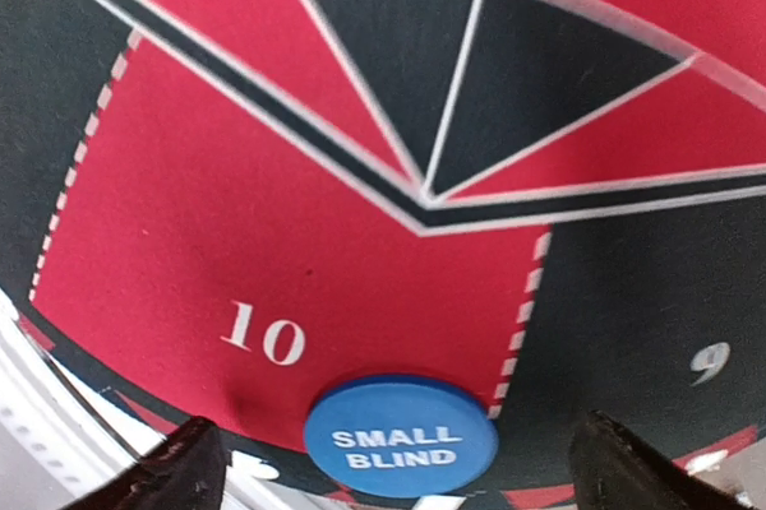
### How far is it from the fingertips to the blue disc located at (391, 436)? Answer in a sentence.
The blue disc located at (391, 436) is 0.2 inches away.

